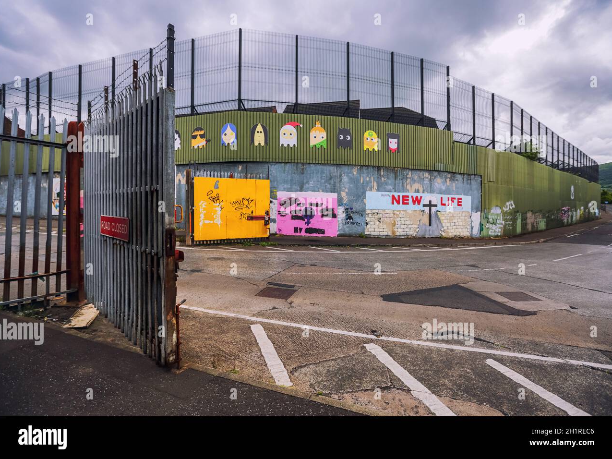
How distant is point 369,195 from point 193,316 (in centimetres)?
1605

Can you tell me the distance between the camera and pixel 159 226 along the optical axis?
10.9ft

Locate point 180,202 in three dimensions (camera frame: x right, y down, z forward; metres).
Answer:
(-7.17, -1.55, 18.46)

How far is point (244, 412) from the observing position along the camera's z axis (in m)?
2.68

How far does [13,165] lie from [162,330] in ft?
13.5

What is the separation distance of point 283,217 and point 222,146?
553 cm

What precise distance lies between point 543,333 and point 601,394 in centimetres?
204

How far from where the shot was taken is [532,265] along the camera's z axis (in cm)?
1205

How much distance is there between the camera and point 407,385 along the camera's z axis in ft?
11.2

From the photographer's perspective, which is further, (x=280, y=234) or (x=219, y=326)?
(x=280, y=234)

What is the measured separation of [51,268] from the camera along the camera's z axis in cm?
871

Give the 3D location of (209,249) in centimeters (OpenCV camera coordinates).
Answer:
(-394, 81, 1317)

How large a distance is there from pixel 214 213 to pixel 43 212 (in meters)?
20.6

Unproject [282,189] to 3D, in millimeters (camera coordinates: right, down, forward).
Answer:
(-1401, -2314, 18845)

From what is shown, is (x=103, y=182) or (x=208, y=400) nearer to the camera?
(x=208, y=400)

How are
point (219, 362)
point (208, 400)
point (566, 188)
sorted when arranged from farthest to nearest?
point (566, 188) > point (219, 362) > point (208, 400)

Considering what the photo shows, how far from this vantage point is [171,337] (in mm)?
3378

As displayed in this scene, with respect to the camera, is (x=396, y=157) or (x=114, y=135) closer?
(x=114, y=135)

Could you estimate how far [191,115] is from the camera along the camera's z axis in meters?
19.9

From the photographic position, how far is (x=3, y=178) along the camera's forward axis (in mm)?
29022

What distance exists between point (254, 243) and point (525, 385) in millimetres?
13018

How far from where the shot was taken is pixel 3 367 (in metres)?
3.31

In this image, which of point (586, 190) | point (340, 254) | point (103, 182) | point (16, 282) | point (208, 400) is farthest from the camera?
point (586, 190)
